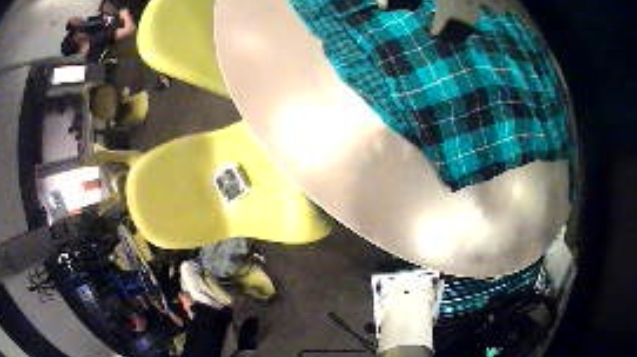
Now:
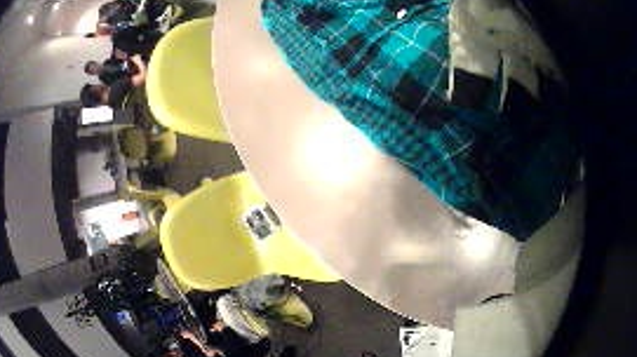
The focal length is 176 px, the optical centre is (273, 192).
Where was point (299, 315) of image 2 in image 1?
[261, 287]
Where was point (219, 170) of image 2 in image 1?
[189, 131]
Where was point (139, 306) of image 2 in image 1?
[100, 278]
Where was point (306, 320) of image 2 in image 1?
[268, 291]
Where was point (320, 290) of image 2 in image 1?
[283, 259]
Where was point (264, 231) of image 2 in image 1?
[233, 192]
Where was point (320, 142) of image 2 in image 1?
[311, 77]
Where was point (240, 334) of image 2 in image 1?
[203, 302]
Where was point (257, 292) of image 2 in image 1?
[221, 259]
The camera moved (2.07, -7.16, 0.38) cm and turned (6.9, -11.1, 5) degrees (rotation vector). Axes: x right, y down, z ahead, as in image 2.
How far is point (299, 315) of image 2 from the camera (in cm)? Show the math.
Same point in image 1: (261, 287)
Lens distortion: too large to triangulate
Depth by eye ≈ 131.4 cm
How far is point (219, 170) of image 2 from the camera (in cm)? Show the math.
Same point in image 1: (189, 131)
Lens distortion: too large to triangulate
Depth by eye ≈ 178.2 cm
